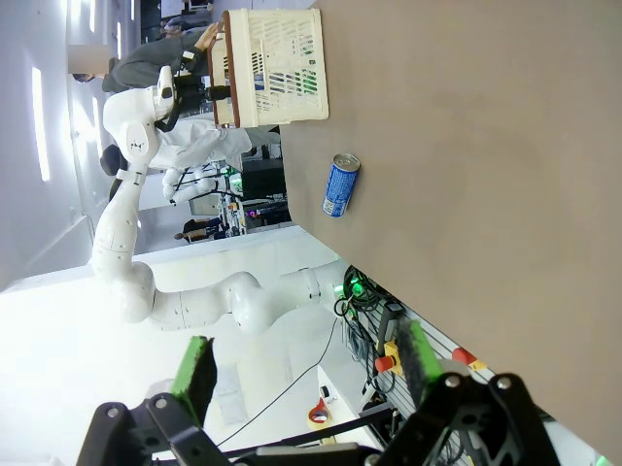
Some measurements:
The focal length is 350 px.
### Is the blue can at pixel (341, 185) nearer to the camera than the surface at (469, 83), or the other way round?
surface at (469, 83)

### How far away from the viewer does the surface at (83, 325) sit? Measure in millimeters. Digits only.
1731

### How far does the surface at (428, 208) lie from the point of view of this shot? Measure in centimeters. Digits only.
48.4

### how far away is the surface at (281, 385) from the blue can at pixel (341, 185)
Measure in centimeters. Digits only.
205.3

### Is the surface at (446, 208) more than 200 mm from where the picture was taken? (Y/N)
Y

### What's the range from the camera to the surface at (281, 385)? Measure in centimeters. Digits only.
234.3

